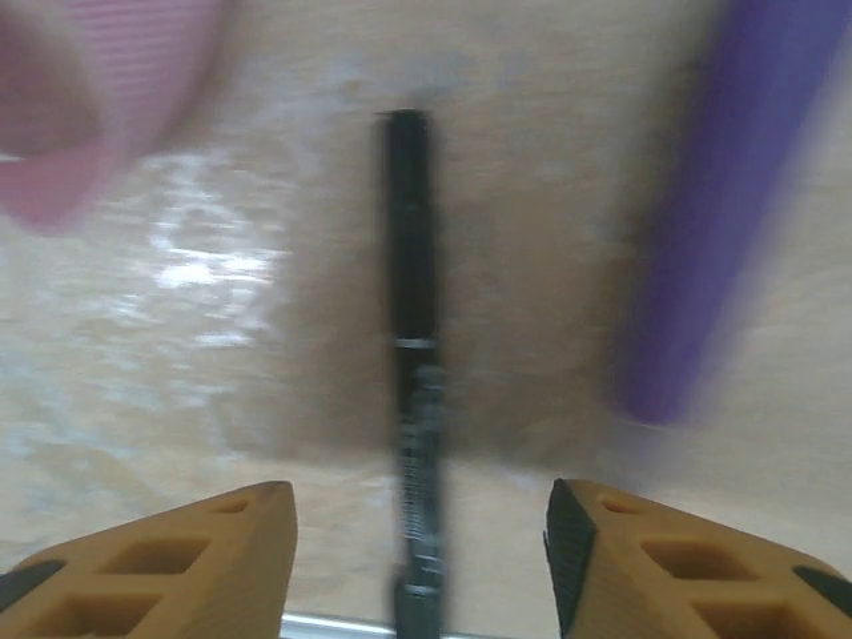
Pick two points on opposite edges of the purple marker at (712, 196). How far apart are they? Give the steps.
Physical span ≈ 1.2 cm
Opposite edges: (676, 181), (764, 218)
Span in the image = √((764 - 676)² + (218 - 181)²) = 95 px
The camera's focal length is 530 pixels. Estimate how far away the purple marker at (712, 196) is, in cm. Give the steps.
Distance = focal length × physical span / span in the image = 530 × 1.2 / 95 = 6.7 cm
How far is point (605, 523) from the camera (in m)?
0.074
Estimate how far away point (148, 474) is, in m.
0.110
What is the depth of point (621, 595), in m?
0.064
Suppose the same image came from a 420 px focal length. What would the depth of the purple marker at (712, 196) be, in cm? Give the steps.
Distance = focal length × physical span / span in the image = 420 × 1.2 / 95 = 5.3 cm
